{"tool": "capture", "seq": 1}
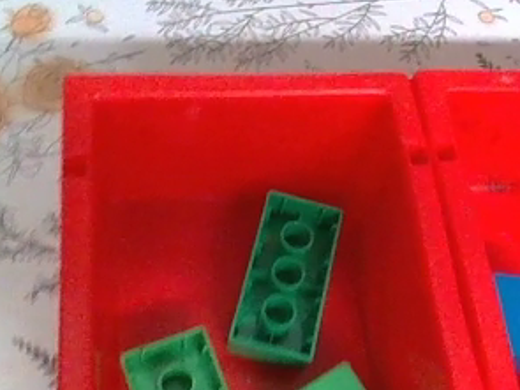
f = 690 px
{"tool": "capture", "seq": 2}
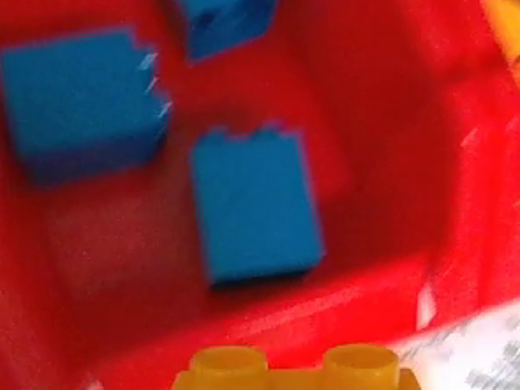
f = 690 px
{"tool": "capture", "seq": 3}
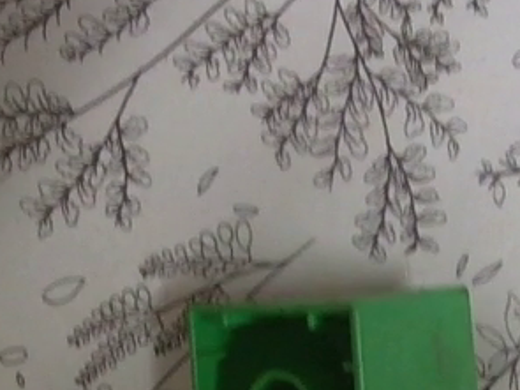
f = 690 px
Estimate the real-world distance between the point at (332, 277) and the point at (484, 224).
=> 27 millimetres
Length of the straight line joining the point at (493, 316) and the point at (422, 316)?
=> 27 millimetres
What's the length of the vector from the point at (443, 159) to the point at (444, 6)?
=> 27 millimetres
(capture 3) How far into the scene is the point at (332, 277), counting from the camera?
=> 113 millimetres
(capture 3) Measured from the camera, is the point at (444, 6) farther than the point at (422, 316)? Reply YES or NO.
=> YES
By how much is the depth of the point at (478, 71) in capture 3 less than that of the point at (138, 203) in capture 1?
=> 170 millimetres
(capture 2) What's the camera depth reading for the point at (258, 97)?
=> 235 millimetres
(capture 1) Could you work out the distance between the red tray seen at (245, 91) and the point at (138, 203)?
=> 80 millimetres
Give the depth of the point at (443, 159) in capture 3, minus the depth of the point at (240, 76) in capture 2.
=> -122 millimetres
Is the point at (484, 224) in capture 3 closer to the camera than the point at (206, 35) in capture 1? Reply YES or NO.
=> YES
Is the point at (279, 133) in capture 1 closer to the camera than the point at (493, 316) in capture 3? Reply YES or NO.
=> NO
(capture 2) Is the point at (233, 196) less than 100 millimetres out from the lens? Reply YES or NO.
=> NO
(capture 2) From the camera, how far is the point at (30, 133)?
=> 188 millimetres
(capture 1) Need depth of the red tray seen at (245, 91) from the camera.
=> 233 millimetres
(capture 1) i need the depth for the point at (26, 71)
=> 321 millimetres
